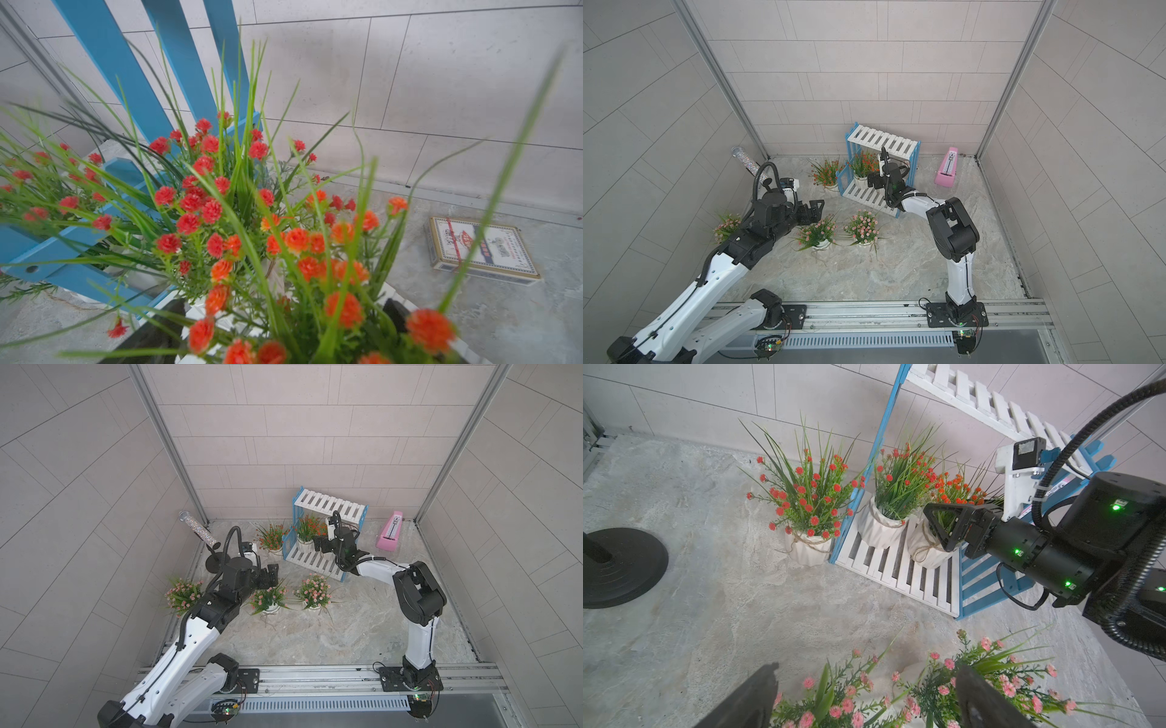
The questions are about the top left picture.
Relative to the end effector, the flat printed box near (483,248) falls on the right.
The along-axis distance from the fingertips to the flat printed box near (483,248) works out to 11.3 centimetres.
